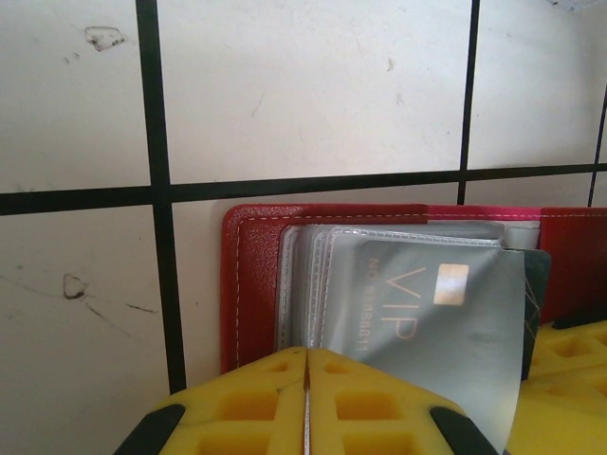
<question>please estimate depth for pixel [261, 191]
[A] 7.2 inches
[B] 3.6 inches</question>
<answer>[B]</answer>
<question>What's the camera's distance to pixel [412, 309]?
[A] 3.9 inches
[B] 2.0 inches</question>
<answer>[A]</answer>
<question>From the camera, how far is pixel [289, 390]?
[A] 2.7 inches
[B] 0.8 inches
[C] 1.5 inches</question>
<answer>[A]</answer>
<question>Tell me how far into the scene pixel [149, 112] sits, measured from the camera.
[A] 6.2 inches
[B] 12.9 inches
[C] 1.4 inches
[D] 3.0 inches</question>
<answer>[D]</answer>
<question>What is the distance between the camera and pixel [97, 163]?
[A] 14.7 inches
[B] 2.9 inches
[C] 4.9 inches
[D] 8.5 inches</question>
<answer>[B]</answer>
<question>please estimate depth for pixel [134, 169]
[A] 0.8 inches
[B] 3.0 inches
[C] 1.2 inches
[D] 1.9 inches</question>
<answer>[B]</answer>
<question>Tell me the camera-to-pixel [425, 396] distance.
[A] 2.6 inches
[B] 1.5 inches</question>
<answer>[A]</answer>
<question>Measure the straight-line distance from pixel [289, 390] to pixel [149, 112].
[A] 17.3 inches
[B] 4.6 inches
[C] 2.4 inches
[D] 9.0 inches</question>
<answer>[C]</answer>
